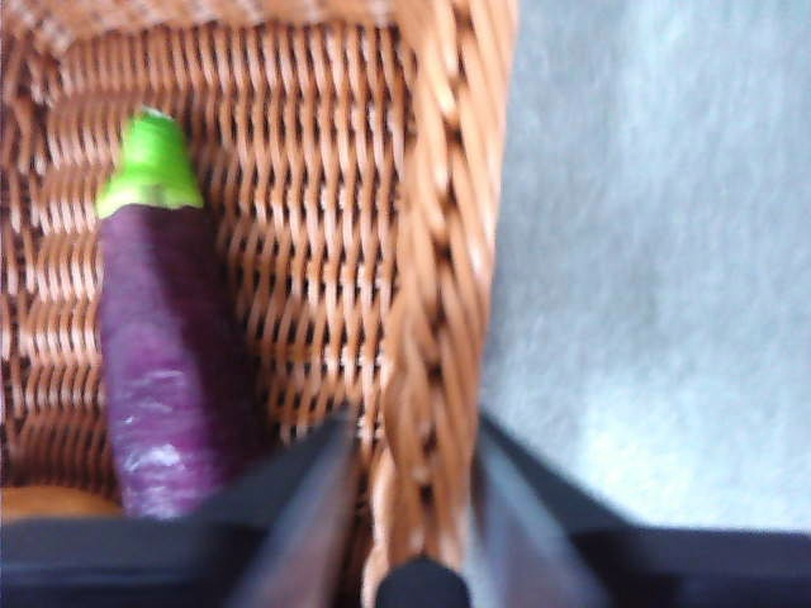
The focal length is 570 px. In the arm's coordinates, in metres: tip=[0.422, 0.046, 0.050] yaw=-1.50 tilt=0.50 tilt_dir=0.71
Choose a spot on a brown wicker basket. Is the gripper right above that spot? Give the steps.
Brown wicker basket: pixel (342, 120)
Spot straight below the gripper: (414, 412)
Gap right in the image ≈ -0.028 m
Gap up in the image ≈ 0.076 m
Image right, in the arm's axes = (cos(yaw), sin(yaw)) = (cos(-1.50), sin(-1.50)) = (0.071, -0.997)
Image up, in the arm's axes = (-sin(yaw), cos(yaw)) = (0.997, 0.071)
Move = gap right * image right + gap up * image up = -0.028 * (0.071, -0.997) + 0.076 * (0.997, 0.071) = (0.074, 0.033) m
Goal = tip + move = (0.422, 0.046) + (0.074, 0.033) = (0.496, 0.079) m
Distance to move = sqrt(0.074^2 + 0.033^2) = 0.081 m
Lined up (within 0.02 m)? 0.081 >= 0.02, so no
